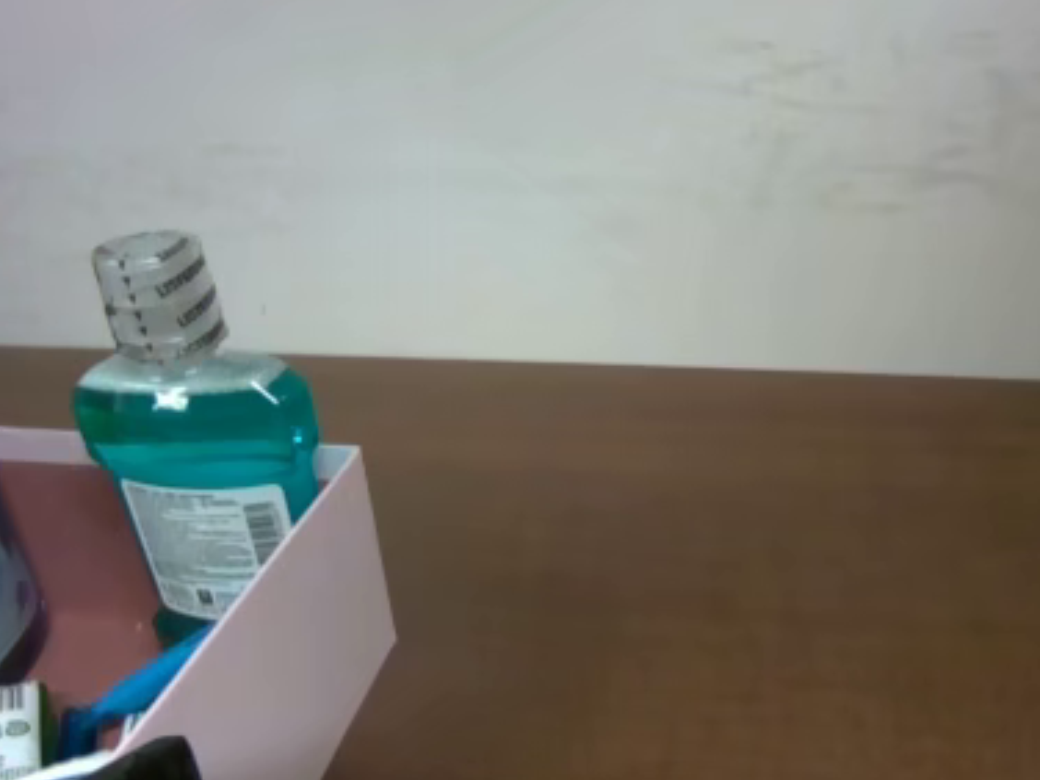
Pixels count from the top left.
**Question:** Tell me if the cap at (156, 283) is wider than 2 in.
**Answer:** no

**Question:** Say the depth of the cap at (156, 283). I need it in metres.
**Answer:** 0.267 m

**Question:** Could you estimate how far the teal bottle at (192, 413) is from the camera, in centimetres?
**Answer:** 28.0 cm

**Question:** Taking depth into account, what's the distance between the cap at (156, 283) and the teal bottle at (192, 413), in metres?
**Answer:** 0.041 m

